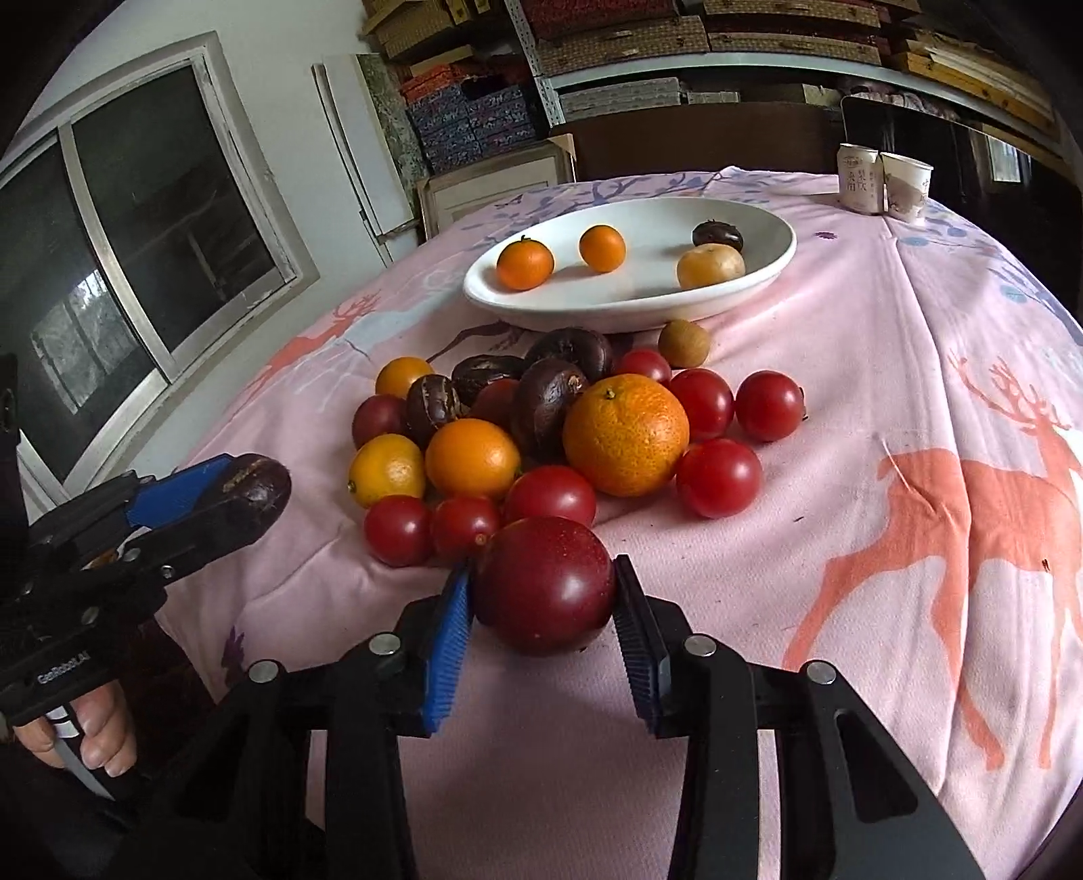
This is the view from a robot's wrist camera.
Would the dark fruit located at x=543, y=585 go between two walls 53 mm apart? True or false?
true

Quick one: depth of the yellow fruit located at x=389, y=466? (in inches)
about 6.6 in

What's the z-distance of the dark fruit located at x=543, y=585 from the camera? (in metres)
about 0.101 m

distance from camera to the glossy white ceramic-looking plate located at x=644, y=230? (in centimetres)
about 34.8 cm

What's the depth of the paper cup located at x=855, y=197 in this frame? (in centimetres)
about 32.6 cm

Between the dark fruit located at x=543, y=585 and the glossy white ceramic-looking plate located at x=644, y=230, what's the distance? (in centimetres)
about 36.6 cm

